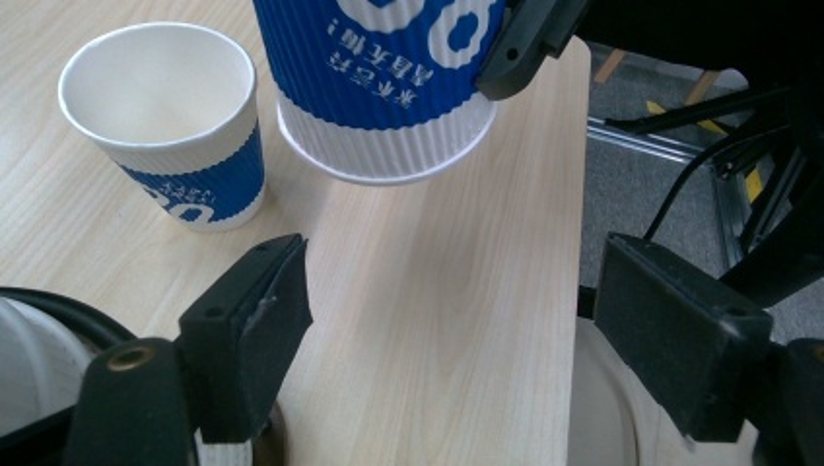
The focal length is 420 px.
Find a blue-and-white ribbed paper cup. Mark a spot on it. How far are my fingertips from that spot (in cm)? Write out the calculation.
Where the fingertips would meet: pixel (448, 261), depth ≈ 11.4 cm
Blue-and-white ribbed paper cup: pixel (389, 78), depth ≈ 10.4 cm
Forward = object depth - fingertip depth = 10.4 - 11.4 = -1.0 cm
Right of the fingertips ≈ -1.5 cm
Down from the fingertips ≈ -4.6 cm
Total distance = √(forward² + right² + down²) = √((-1.0)² + (-1.5)² + (-4.6)²) = 4.9 cm
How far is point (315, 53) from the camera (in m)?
0.101
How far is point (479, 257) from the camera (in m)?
0.267
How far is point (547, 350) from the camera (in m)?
0.244
